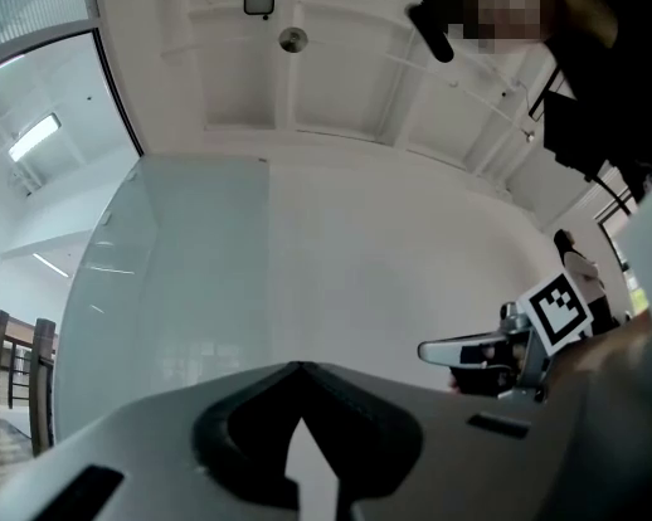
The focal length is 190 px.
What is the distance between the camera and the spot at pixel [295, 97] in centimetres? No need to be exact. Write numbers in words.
One hundred seventy-nine centimetres.
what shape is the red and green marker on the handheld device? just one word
square, but it's black and white
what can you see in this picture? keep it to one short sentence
a white room with a glossy board on the wall, a wooden railing, a couple of people, a handheld device with a black and white square marker, and part of a gripper.
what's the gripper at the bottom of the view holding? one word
nothing
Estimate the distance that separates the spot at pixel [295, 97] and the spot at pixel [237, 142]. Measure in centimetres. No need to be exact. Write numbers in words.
Eighty-five centimetres.
